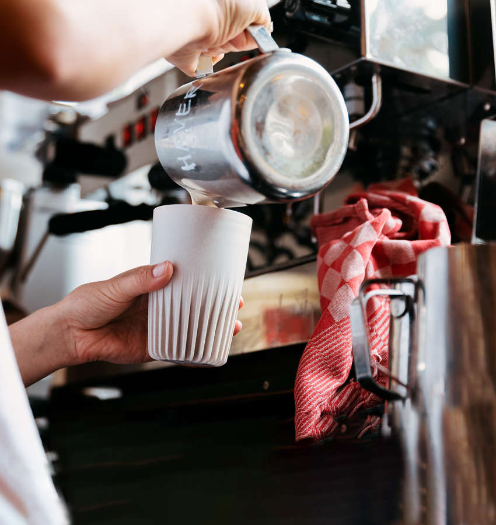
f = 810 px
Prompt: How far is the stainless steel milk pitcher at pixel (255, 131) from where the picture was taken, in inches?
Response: It's roughly 24.2in from the lens.

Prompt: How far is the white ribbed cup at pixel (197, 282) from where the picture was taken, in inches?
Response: It's roughly 28.2in from the lens.

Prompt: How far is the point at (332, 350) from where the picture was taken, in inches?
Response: It's roughly 33.2in from the lens.

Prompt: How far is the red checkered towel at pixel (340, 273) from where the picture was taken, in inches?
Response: It's roughly 35.9in from the lens.

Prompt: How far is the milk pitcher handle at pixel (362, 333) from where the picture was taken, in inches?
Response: It's roughly 25.8in from the lens.

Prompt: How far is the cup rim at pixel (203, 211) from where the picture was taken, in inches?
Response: It's roughly 27.5in from the lens.

